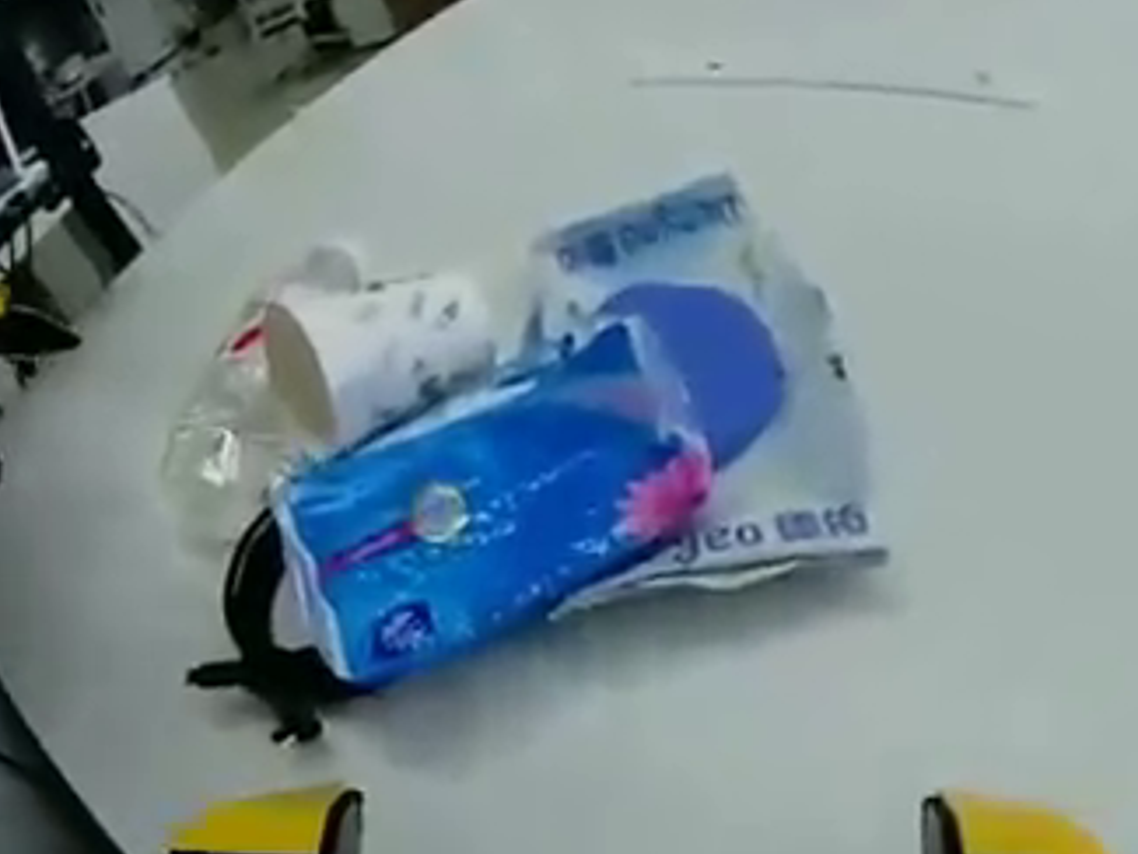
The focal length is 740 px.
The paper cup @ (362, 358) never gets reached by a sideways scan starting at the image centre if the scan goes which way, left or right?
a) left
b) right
b) right

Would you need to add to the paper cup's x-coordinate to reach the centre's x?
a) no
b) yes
b) yes

